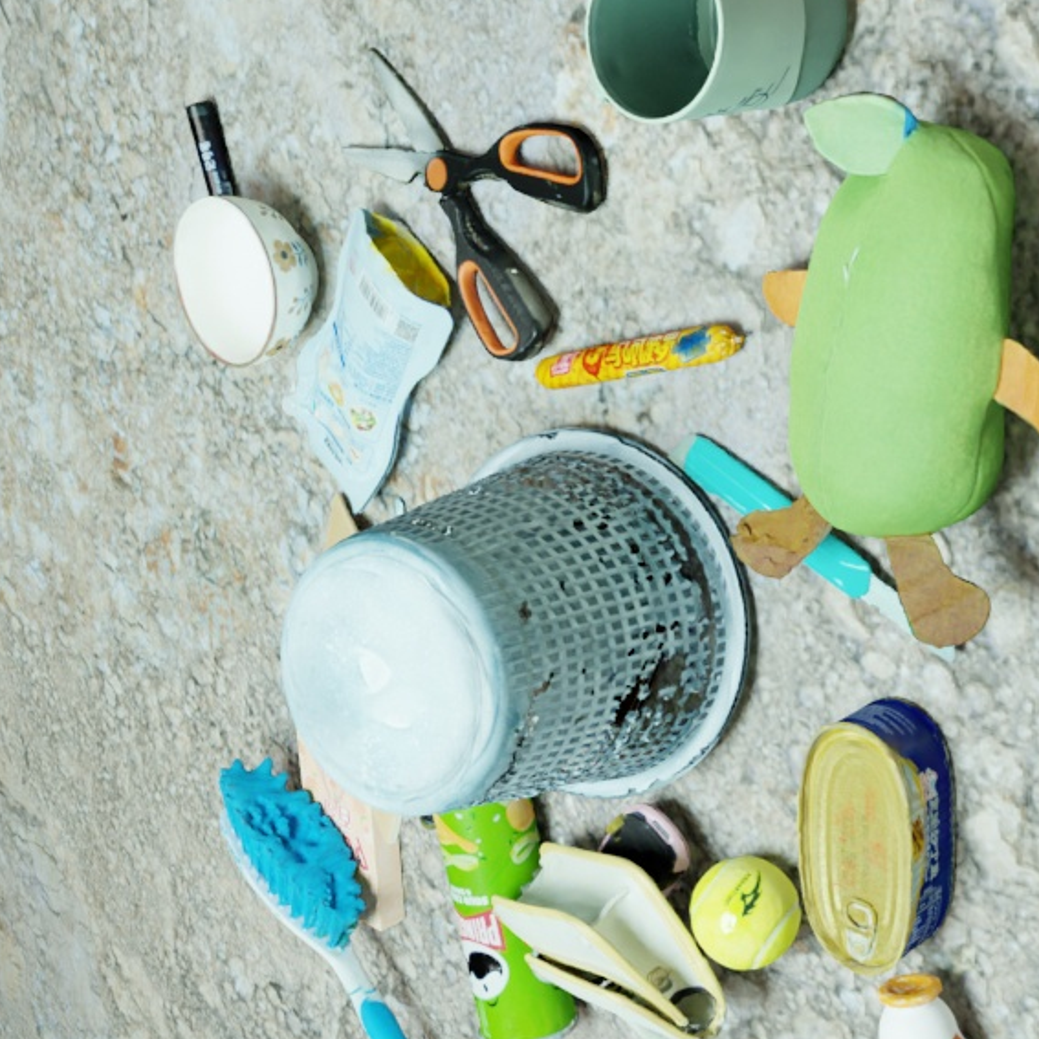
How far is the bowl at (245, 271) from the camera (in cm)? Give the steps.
Opposite edges: (245, 197), (245, 365)
Actual size across the line of sight ≈ 11.4 cm
Apparent size = 365 - 197 = 168 px
Focal length ≈ 1680 px
Depth = focal length × actual size / apparent size = 1680 × 11.4 / 168 = 114.0 cm
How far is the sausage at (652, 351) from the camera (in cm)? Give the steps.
Opposite edges: (533, 375), (745, 337)
Actual size across the line of sight ≈ 12.1 cm
Apparent size = √((745 - 533)² + (375 - 337)²) = 215 px
Depth = focal length × actual size / apparent size = 1680 × 12.1 / 215 = 94.5 cm
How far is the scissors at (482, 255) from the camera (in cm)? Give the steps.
Opposite edges: (377, 77), (606, 164)
Actual size across the line of sight ≈ 14.6 cm
Apparent size = √((606 - 377)² + (164 - 77)²) = 245 px
Depth = focal length × actual size / apparent size = 1680 × 14.6 / 245 = 100.1 cm
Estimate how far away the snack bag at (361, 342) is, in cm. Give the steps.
Opposite edges: (417, 237), (328, 472)
Actual size across the line of sight ≈ 16.6 cm
Apparent size = √((417 - 328)² + (472 - 237)²) = 251 px
Depth = focal length × actual size / apparent size = 1680 × 16.6 / 251 = 111.1 cm
